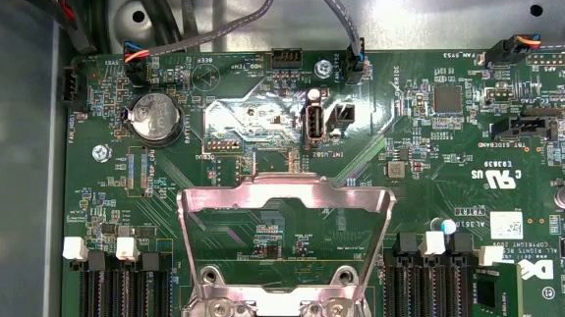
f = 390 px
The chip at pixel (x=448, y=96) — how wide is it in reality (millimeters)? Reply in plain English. That'd be about 12 mm.
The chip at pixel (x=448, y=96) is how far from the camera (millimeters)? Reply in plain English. 162 mm from the camera.
